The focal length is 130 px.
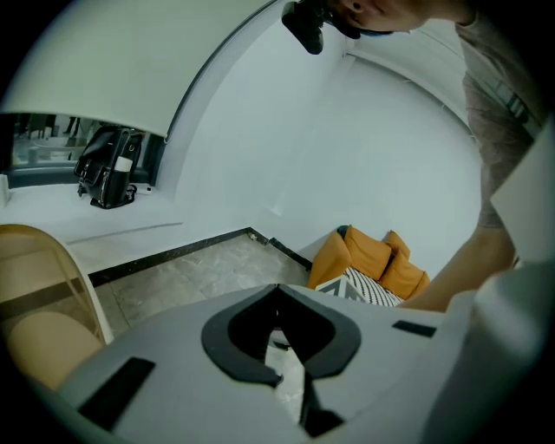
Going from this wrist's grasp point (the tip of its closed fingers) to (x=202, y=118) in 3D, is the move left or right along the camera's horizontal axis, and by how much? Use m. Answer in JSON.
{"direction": "left", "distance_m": 0.314}

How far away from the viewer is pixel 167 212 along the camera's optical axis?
0.517 meters

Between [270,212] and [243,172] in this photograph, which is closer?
[243,172]

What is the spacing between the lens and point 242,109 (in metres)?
0.538

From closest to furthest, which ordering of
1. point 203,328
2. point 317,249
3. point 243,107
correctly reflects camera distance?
point 203,328 → point 243,107 → point 317,249

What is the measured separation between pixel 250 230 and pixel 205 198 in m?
0.826

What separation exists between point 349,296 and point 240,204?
3.367ft

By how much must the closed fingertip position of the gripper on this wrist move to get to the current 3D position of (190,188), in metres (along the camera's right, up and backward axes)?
(-0.436, 0.213, -0.458)

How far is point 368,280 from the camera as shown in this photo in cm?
88.4

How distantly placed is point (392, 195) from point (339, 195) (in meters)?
0.548

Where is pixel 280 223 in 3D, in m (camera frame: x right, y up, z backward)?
(0.036, -0.025, -1.420)

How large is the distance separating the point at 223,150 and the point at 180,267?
0.734m

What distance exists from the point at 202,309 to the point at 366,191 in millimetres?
1429

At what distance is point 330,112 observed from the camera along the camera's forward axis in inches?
43.44

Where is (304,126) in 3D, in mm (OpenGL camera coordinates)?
(294, 1012, -1202)

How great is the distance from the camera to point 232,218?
107.4 cm

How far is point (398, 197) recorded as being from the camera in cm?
101.3

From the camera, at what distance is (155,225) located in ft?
1.572

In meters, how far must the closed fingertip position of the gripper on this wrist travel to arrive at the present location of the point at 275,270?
1.120

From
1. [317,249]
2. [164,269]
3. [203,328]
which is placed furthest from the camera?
[317,249]

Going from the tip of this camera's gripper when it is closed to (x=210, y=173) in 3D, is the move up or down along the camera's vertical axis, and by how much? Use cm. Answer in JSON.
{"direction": "up", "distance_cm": 30.3}

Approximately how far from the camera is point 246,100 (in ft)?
1.697

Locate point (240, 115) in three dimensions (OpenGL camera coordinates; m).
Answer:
(-0.188, 0.544, -0.557)

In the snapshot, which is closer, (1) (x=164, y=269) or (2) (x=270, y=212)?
(1) (x=164, y=269)

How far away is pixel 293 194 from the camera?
1.341 m

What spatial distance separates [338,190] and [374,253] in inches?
26.59

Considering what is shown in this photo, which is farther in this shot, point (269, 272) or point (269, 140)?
point (269, 272)
